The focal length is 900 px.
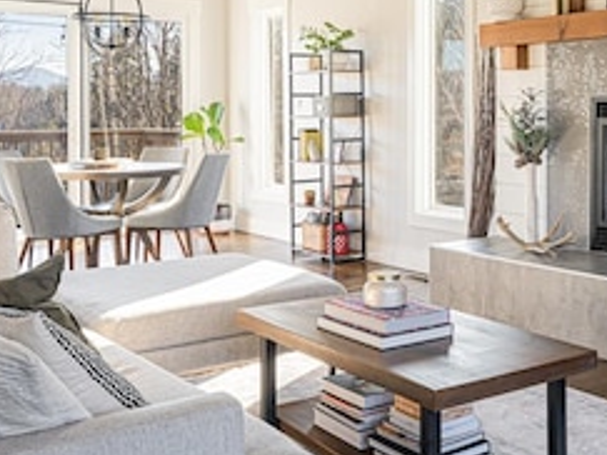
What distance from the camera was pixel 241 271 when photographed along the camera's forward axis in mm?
4243

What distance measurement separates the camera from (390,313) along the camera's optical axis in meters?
2.66

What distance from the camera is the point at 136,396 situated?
1988 millimetres

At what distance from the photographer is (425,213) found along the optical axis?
6362 mm

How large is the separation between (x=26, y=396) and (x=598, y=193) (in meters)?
3.60

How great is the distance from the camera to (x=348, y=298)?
299 centimetres

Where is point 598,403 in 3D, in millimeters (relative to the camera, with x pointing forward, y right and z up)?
(3473, 1154, -691)

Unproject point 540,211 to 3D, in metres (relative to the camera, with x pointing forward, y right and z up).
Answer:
(4.93, 1.33, 0.09)

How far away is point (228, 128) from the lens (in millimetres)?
8760

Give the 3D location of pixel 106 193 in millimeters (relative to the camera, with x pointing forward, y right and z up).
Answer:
(8127, -1655, 309)

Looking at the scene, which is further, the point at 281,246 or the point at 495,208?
the point at 281,246

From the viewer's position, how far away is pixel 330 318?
2.81 meters

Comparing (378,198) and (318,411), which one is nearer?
(318,411)

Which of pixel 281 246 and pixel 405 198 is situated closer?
pixel 405 198

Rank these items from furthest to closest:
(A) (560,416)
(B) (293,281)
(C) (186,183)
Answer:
(C) (186,183), (B) (293,281), (A) (560,416)

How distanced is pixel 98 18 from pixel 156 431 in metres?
5.09

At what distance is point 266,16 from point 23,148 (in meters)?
2.35

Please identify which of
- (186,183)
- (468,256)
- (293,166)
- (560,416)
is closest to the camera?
(560,416)

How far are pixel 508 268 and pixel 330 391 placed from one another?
1.91m

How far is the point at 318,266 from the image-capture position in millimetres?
6686

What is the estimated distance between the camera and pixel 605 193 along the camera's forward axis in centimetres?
464

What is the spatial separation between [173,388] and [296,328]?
621mm

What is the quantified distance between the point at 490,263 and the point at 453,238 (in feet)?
4.70
